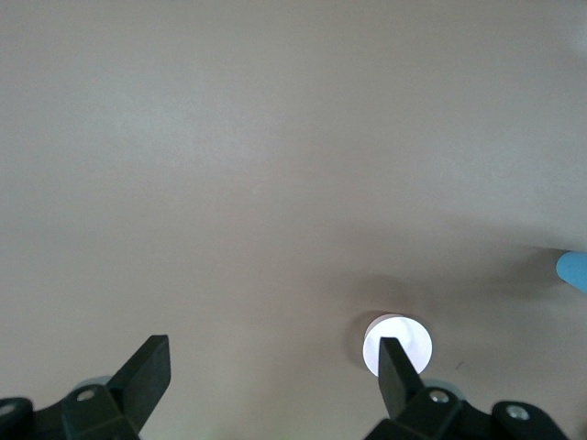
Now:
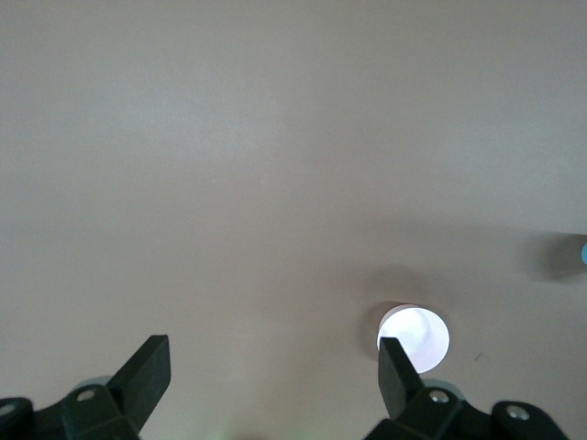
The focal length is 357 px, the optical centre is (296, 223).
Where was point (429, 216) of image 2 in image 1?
[415, 229]
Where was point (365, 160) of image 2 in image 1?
[354, 173]
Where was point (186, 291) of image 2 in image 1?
[175, 298]
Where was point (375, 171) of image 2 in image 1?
[364, 184]
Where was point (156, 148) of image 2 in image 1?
[150, 156]
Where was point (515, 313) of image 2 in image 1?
[494, 323]
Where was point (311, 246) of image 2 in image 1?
[300, 255]
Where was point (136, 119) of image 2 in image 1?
[130, 126]
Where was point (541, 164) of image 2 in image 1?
[520, 182]
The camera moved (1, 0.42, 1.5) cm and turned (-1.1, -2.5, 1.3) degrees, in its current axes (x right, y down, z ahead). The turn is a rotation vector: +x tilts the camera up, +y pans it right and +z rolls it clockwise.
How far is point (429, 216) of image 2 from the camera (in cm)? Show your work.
Same point in image 1: (415, 229)
Lens distortion: small
Corrected for the turn = (415, 229) rotated by (1.1, 2.5, -1.3) degrees = (433, 219)
Parallax in x = 433 - 429 = 4 px, too small to triangulate
Estimated depth ≈ 59.6 cm
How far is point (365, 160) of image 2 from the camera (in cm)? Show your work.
Same point in image 1: (354, 173)
Lens distortion: small
Corrected for the turn = (354, 173) rotated by (1.1, 2.5, -1.3) degrees = (369, 164)
Parallax in x = 369 - 365 = 4 px, too small to triangulate
Estimated depth ≈ 58.4 cm
